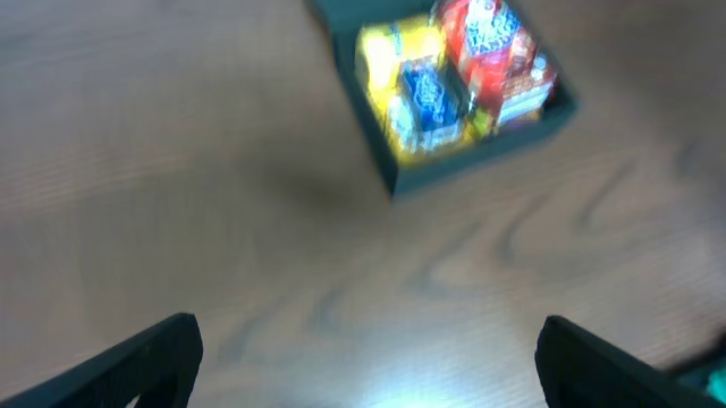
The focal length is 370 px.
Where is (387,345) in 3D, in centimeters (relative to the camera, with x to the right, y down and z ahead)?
(2.1, 13.9, 36.5)

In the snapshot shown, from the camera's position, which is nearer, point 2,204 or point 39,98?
point 2,204

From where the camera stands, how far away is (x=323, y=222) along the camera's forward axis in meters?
0.40

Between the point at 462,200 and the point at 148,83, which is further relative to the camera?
the point at 148,83

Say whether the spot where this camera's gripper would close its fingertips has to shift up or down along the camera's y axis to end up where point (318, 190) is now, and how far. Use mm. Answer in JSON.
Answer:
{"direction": "up", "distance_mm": 50}

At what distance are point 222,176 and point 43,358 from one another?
249 millimetres

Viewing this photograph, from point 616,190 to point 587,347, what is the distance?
416 millimetres

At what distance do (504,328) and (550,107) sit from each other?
23.7 cm

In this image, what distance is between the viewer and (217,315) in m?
0.37

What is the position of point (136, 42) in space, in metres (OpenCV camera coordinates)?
(-0.300, -0.213, 0.476)

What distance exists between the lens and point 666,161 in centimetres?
42.4

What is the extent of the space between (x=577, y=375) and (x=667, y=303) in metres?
0.41

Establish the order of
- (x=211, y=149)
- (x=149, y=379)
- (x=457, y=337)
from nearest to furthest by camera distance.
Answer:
(x=149, y=379), (x=457, y=337), (x=211, y=149)

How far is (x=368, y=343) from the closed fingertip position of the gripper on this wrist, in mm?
289

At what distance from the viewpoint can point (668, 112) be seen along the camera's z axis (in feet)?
1.46

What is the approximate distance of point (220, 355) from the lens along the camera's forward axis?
362 millimetres

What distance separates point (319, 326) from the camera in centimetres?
37.0

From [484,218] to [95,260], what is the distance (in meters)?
0.42

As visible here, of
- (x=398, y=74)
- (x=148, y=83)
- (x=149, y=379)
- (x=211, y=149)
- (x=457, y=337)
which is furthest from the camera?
(x=148, y=83)

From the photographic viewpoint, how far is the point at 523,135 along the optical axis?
1.239 feet

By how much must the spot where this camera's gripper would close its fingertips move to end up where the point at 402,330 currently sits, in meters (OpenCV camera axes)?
(0.037, 0.092, 0.273)

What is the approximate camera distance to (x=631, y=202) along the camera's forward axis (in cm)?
40.9

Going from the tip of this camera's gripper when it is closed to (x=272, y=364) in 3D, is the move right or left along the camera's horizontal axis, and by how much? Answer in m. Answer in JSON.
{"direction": "left", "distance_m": 0.090}

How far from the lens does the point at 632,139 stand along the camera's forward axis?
1.419 feet

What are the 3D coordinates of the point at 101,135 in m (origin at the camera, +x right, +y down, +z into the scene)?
(-0.316, -0.084, 0.435)

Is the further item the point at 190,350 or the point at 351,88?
the point at 351,88

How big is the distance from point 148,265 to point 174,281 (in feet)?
0.11
